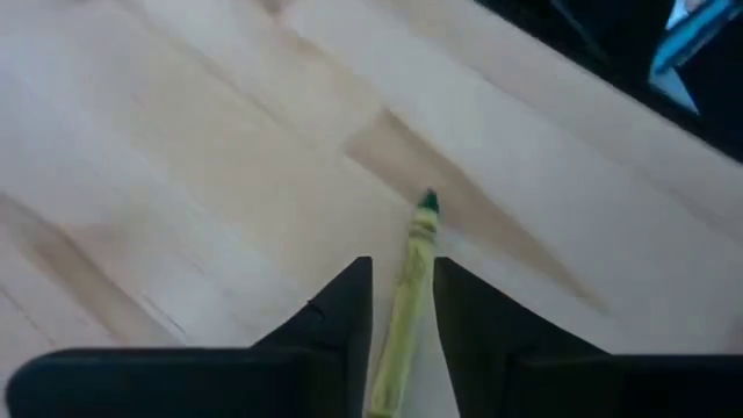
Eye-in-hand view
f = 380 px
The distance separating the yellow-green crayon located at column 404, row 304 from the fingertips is 10 millimetres.
